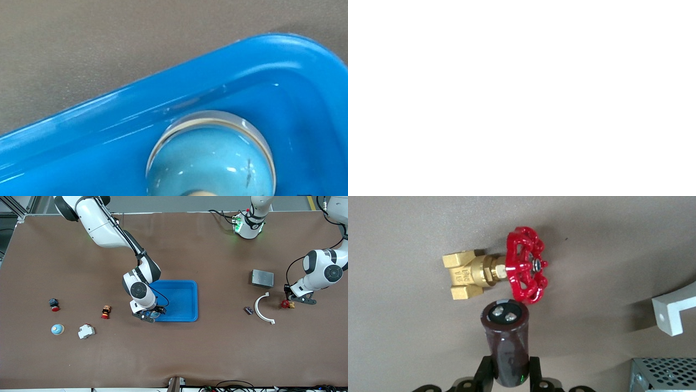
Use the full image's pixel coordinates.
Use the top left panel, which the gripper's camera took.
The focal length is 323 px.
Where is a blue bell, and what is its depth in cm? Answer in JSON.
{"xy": [210, 181], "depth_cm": 12.9}
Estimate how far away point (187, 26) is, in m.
0.16
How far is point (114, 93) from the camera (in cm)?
13.7
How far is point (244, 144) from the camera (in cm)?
14.0
